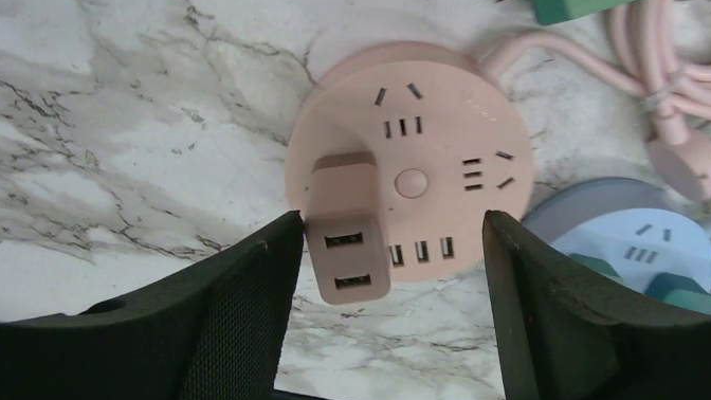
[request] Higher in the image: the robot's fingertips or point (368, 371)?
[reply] The robot's fingertips are higher in the image.
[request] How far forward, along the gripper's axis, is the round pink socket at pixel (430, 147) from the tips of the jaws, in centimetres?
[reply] Approx. 4.6 cm.
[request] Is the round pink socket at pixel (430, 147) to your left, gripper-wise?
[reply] no
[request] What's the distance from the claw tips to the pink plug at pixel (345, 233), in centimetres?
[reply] That's about 1.7 cm.
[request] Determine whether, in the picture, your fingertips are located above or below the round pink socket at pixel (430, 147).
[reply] In the picture, the fingertips are below the round pink socket at pixel (430, 147).
